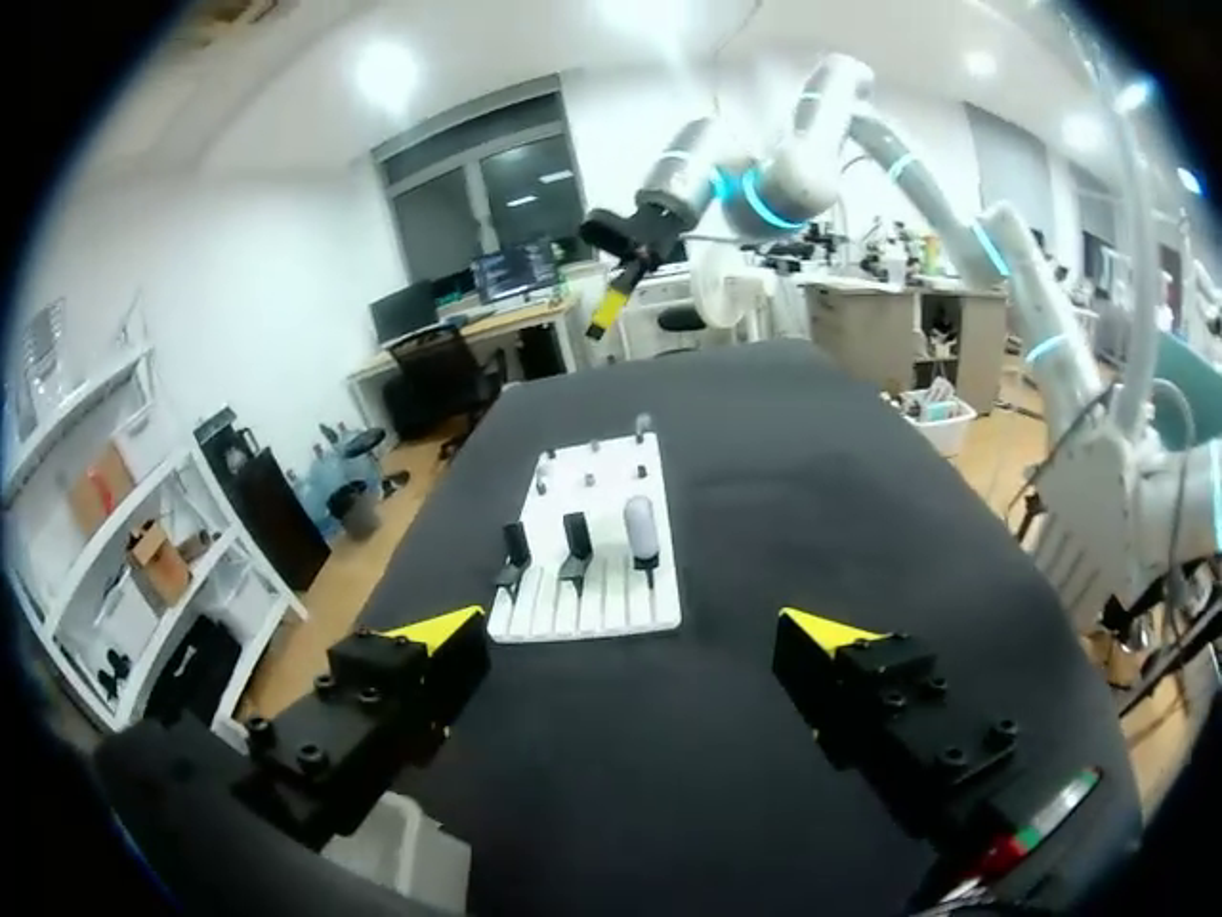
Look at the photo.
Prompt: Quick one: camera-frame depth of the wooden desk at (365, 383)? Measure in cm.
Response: ~252.1 centimetres

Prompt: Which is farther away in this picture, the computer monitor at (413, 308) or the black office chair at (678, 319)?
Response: the computer monitor

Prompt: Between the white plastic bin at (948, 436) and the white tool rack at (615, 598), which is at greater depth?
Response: the white plastic bin

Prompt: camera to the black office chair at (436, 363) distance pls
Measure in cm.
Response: ~188.3 centimetres

